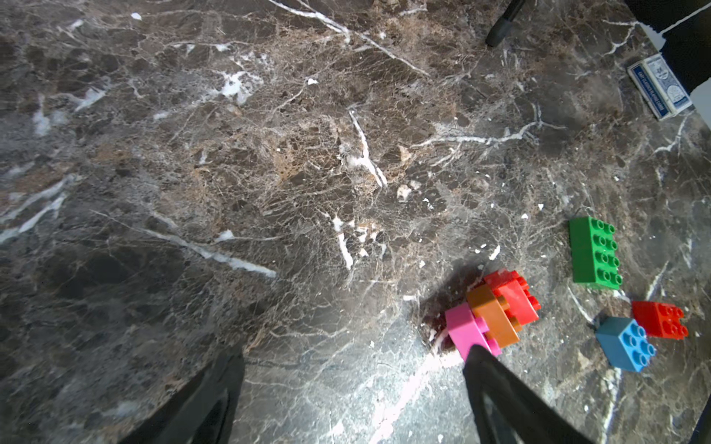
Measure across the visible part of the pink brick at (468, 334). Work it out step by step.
Actual size ≈ 2.6 cm
Opposite edges: (454, 343), (486, 325)
Size in the image = √((486 − 454)² + (343 − 325)²) = 37 px
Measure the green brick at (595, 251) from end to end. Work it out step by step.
Actual size ≈ 6.5 cm
Opposite edges: (593, 218), (598, 287)
Size in the image = √((598 − 593)² + (287 − 218)²) = 69 px
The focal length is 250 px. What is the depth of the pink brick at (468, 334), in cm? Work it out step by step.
Distance = focal length × actual size ÷ size in the image = 250 × 2.6 ÷ 37 = 17.6 cm
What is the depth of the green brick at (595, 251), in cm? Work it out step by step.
Distance = focal length × actual size ÷ size in the image = 250 × 6.5 ÷ 69 = 23.6 cm
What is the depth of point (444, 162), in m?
0.242
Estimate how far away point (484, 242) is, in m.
0.232
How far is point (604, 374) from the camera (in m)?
0.236
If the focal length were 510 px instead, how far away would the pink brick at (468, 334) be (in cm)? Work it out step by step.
Distance = focal length × actual size ÷ size in the image = 510 × 2.6 ÷ 37 = 35.8 cm
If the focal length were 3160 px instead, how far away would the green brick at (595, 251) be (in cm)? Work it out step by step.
Distance = focal length × actual size ÷ size in the image = 3160 × 6.5 ÷ 69 = 297.7 cm
